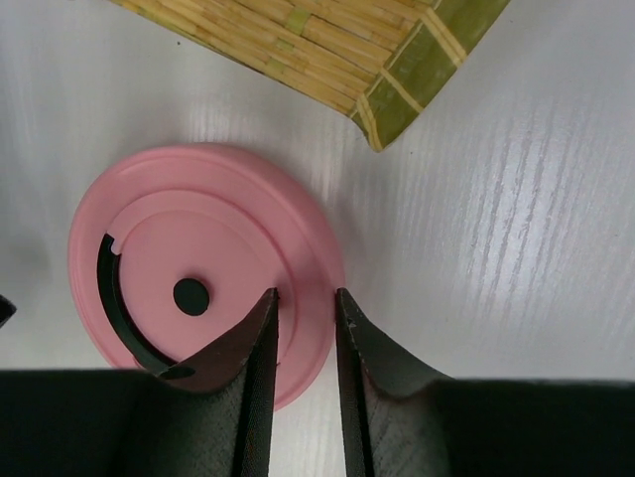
Q1. Is the camera closer to point (548, 441) than to point (432, 175)?
A) No B) Yes
A1. B

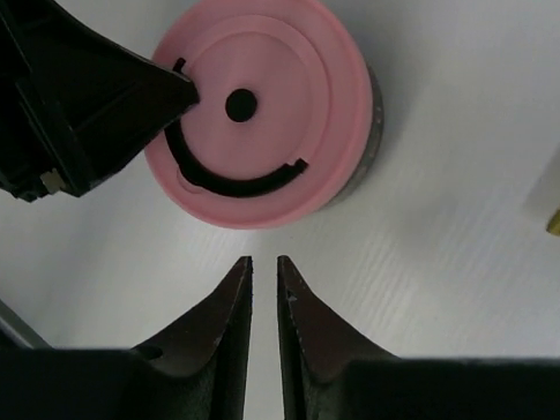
Q2. Is the camera closer to point (364, 388) than to point (529, 353)?
A) Yes B) No
A2. A

